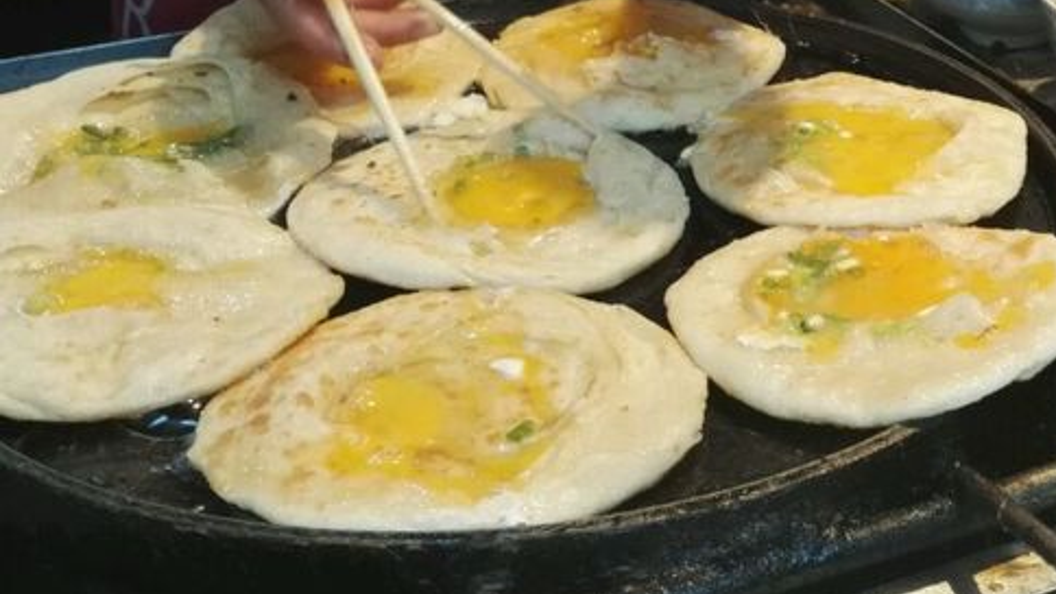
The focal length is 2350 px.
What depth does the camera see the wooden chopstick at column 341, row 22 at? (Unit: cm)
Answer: 99 centimeters.
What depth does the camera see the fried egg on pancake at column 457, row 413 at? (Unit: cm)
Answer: 88 centimeters.
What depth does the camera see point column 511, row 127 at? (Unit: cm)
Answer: 107 centimeters.
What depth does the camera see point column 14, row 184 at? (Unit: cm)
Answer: 102 centimeters.
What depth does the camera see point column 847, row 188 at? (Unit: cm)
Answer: 101 centimeters.
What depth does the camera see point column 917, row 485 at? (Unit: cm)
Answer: 84 centimeters.
